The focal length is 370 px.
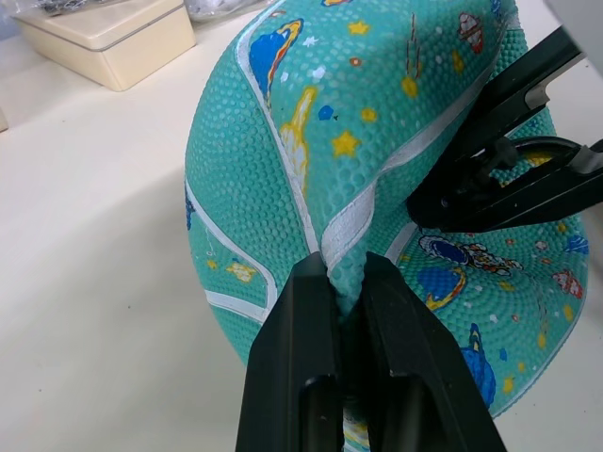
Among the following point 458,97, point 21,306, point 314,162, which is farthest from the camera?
point 21,306

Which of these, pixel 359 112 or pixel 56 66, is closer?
pixel 359 112

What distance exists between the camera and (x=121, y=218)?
0.864 ft

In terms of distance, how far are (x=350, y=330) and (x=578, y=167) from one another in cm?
8.9

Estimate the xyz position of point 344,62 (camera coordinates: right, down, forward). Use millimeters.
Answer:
(9, -35, 81)

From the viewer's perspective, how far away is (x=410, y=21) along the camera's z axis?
9.0cm

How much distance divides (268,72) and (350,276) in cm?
5.3

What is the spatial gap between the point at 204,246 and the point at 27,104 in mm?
345

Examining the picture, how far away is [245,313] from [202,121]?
66 mm

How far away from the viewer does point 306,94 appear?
0.080 metres

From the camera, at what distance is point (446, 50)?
93 mm

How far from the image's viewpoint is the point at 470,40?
9.8 cm

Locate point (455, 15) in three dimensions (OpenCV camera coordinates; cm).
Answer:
(4.0, -5.4, 9.6)

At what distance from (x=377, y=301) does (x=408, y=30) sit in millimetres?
65

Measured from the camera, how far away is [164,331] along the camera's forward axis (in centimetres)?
21.3

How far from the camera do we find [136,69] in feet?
1.165

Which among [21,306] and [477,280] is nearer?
[477,280]

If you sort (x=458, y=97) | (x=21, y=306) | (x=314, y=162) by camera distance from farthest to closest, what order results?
(x=21, y=306) > (x=458, y=97) > (x=314, y=162)

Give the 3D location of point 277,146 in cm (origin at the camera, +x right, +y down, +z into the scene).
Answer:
(-0.6, -2.0, 9.6)

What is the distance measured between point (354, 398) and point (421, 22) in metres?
0.088

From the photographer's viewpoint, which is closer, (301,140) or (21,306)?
(301,140)

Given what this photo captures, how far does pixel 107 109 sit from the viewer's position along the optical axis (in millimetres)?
341

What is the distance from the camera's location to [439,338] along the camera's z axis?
0.209ft
